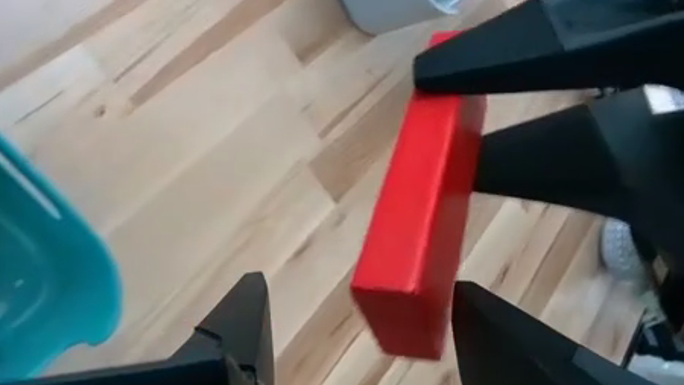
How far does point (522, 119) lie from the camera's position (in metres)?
0.511

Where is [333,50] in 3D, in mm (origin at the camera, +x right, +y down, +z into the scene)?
(-6, -105, 376)

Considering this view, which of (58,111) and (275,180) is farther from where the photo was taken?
(275,180)

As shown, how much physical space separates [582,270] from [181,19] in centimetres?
50.7

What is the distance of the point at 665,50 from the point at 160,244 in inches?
10.62

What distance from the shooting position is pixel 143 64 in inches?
11.70

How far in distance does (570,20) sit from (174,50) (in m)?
0.248

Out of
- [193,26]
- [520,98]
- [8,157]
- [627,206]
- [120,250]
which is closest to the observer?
[627,206]

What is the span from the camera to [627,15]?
12.0 cm

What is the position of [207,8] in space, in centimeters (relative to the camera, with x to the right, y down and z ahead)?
(-8.5, -11.6, 32.1)

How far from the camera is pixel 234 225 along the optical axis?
0.325 m

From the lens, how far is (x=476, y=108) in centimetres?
14.5

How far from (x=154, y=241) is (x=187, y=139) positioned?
6.5 centimetres

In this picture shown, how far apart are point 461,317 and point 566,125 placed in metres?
0.087

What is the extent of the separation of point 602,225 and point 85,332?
0.583 meters

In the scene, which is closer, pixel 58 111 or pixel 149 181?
pixel 58 111

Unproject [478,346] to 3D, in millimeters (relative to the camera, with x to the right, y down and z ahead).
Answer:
(25, 29, 89)

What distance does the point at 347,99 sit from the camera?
382mm

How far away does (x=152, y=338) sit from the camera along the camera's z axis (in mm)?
291

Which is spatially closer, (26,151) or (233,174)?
(26,151)

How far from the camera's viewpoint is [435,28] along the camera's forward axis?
441 mm

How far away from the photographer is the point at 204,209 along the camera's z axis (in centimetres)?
31.4

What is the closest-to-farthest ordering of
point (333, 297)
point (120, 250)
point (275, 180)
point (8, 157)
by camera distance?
point (8, 157), point (120, 250), point (275, 180), point (333, 297)
